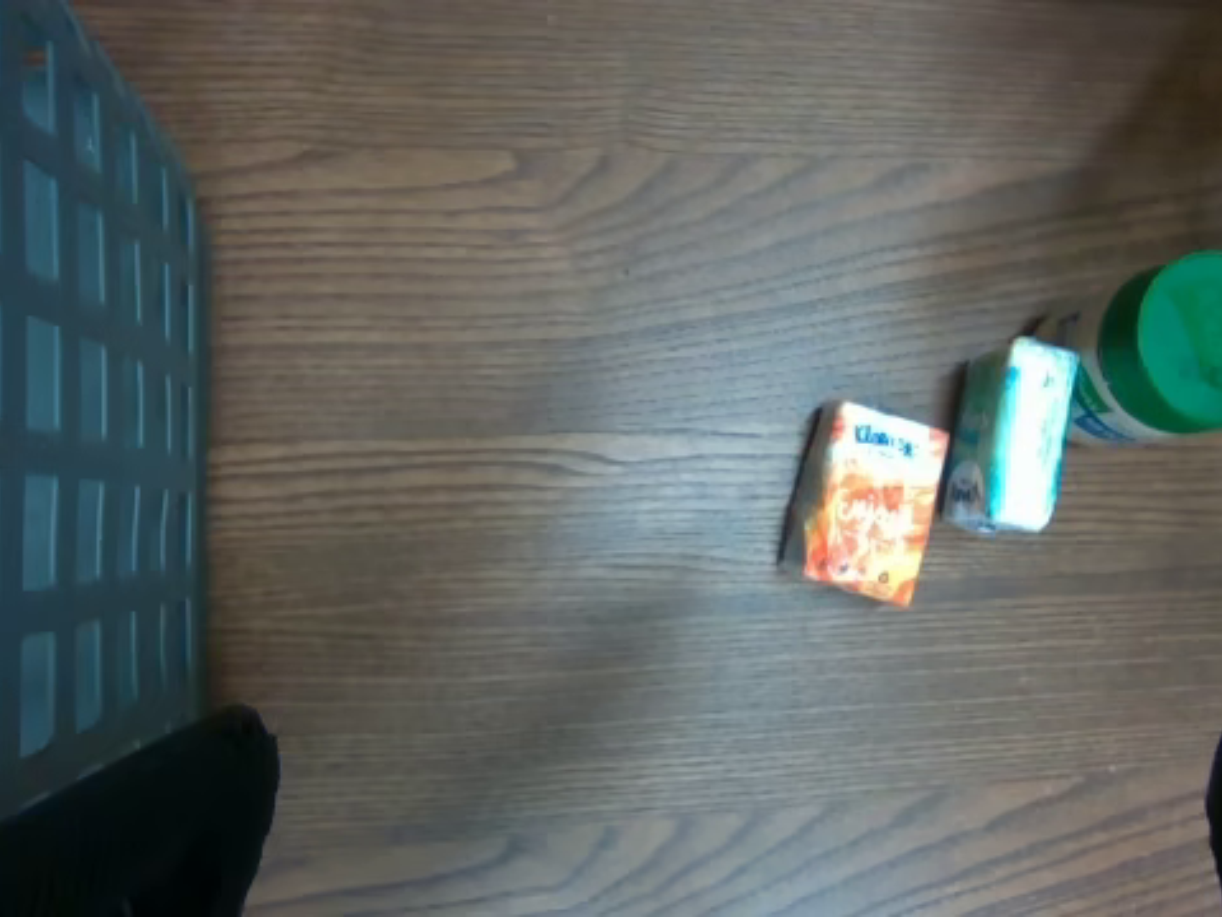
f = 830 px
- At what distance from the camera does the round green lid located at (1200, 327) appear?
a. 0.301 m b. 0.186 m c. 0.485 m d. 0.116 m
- a
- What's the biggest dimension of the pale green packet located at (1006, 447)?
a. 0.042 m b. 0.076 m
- b
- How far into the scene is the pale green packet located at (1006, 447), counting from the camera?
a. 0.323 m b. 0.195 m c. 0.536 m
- a
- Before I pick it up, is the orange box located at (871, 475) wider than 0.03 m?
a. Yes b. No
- a
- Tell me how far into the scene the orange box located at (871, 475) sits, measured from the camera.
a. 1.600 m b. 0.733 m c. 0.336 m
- c
